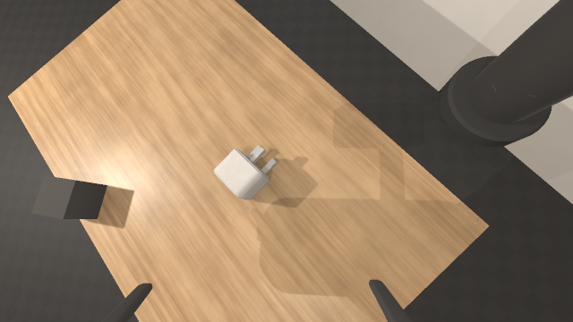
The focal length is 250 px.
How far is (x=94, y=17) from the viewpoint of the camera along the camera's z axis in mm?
373

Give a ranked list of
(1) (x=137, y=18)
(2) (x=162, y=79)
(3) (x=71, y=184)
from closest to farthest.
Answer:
1. (3) (x=71, y=184)
2. (2) (x=162, y=79)
3. (1) (x=137, y=18)

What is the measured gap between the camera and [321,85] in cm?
29.4

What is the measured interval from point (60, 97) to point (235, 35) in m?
0.258

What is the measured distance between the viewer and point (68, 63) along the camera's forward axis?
1.180ft

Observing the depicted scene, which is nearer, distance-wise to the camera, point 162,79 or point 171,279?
point 171,279

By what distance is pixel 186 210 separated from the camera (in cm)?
28.5

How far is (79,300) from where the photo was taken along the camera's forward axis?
0.921 feet

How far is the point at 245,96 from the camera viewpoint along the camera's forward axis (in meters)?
0.306

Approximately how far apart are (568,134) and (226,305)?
2.314ft

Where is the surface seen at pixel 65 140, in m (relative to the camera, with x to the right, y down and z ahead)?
(-0.289, -0.026, 0.331)

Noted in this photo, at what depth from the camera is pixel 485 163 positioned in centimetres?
25.0

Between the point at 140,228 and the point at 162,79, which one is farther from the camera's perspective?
the point at 162,79

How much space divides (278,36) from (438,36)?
0.484 metres

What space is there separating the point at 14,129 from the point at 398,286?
518 mm

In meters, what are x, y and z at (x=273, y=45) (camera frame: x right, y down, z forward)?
(-0.016, -0.145, 0.316)

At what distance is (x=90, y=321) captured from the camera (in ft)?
0.898
